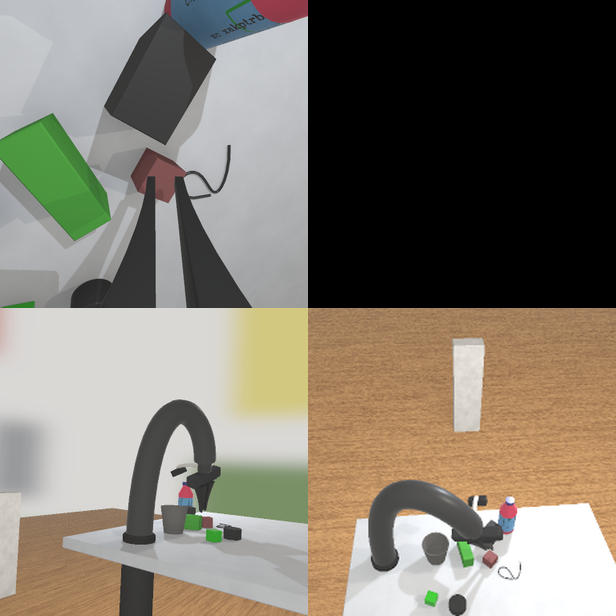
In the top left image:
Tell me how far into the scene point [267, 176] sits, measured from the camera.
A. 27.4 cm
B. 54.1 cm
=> A
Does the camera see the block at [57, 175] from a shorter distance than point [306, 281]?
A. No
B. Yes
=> B
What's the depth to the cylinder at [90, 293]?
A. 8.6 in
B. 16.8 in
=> A
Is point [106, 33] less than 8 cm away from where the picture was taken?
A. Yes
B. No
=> B
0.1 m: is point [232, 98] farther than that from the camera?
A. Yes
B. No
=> A
